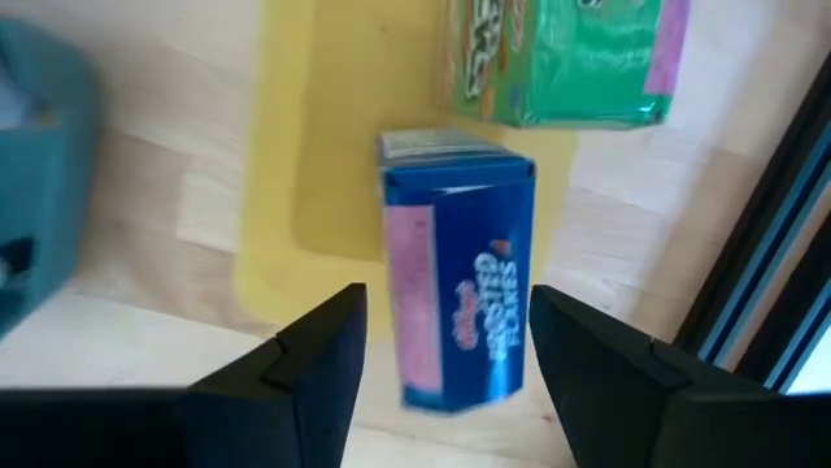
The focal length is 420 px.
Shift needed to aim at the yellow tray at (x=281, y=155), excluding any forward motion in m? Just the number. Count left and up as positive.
[0.081, 0.015]

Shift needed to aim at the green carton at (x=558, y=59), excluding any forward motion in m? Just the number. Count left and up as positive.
[-0.024, 0.059]

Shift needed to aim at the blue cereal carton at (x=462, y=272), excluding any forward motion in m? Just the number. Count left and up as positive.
[-0.002, 0.008]

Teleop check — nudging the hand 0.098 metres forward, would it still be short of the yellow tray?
Yes.

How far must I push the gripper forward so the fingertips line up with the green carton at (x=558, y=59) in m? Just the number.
0.012

